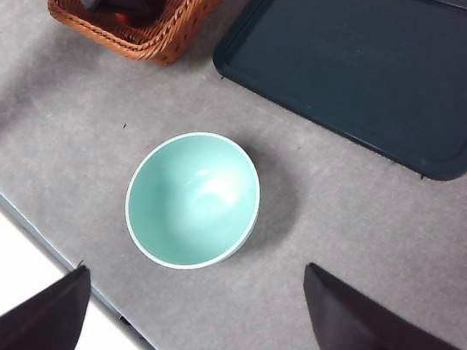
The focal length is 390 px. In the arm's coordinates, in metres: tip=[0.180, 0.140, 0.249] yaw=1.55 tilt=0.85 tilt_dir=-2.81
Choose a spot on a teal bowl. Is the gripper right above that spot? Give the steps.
Teal bowl: pixel (192, 198)
Going straight down, the gripper lands at: (298, 326)
Offset right in the image ≈ -0.086 m
Offset up in the image ≈ 0.117 m
Image right, in the arm's axes = (cos(yaw), sin(yaw)) = (cos(1.55), sin(1.55)) = (0.021, 1.000)
Image up, in the arm's axes = (-sin(yaw), cos(yaw)) = (-1.000, 0.021)
Move = offset right · image right + offset up · image up = -0.086 · (0.021, 1.000) + 0.117 · (-1.000, 0.021) = (-0.119, -0.084) m
New position = tip + move = (0.180, 0.140) + (-0.119, -0.084) = (0.061, 0.056) m
Length of the move = √((-0.119)² + (-0.084)²) = 0.146 m
Lined up (within 0.02 m)? 0.146 ≥ 0.02, so no
